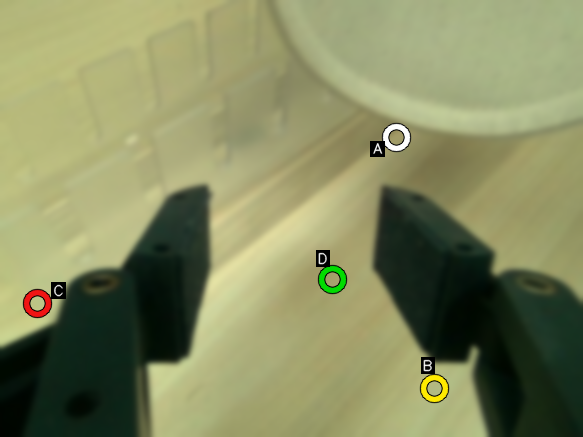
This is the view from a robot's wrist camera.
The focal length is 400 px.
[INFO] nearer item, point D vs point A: point D
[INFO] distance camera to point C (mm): 163
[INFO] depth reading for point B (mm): 168
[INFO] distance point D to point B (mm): 64
